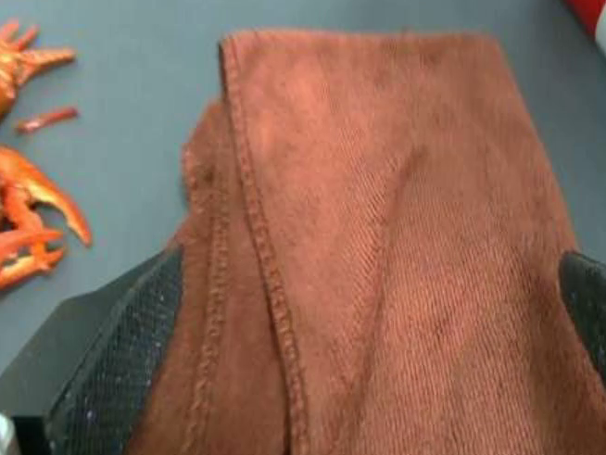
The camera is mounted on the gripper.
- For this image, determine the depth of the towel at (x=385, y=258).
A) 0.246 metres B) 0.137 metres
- B) 0.137 metres
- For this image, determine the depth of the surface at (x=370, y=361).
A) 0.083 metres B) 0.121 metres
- B) 0.121 metres
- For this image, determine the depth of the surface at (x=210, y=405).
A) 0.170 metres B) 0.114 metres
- B) 0.114 metres
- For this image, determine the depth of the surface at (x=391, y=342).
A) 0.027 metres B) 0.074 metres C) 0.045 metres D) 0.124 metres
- D) 0.124 metres
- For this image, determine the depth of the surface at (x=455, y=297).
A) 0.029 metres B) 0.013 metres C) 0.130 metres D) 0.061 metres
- C) 0.130 metres
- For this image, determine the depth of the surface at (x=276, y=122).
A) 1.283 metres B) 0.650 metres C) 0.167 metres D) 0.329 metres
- C) 0.167 metres
